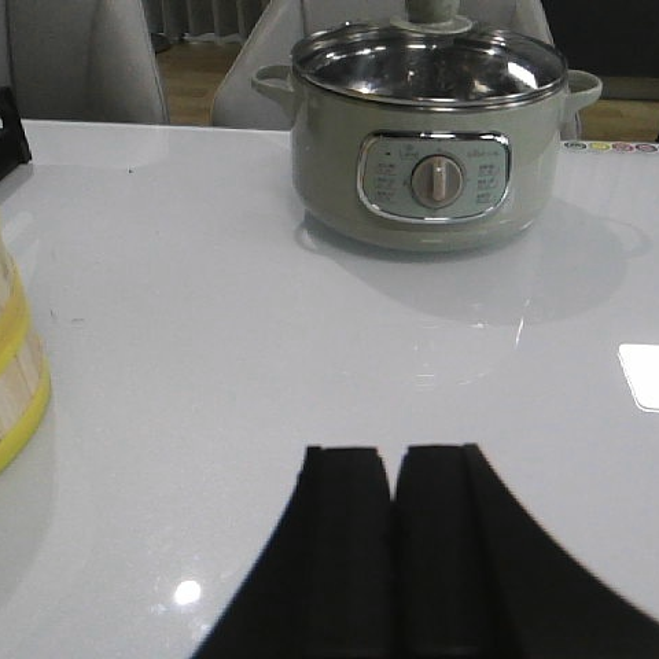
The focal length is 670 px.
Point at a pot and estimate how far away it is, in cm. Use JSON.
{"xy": [427, 122], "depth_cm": 51.1}
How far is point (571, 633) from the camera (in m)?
0.068
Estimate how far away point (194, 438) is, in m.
0.419
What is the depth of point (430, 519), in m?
0.095
